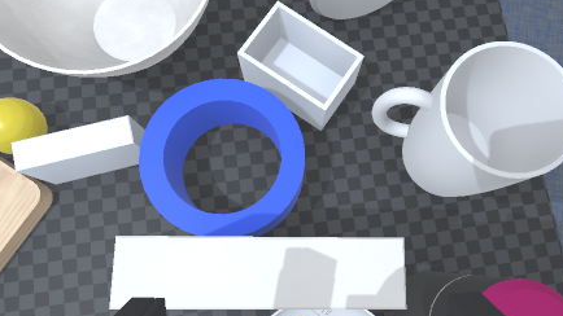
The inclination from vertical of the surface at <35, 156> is 90 degrees.
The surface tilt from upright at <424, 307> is 0 degrees.
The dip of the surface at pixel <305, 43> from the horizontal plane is 90 degrees.
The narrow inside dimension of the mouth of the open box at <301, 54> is 43 mm.
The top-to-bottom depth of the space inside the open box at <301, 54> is 41 mm.
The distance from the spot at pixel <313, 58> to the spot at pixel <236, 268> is 218 mm.
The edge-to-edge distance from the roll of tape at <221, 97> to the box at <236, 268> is 4 mm.
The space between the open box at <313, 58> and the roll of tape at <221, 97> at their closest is 11 mm.
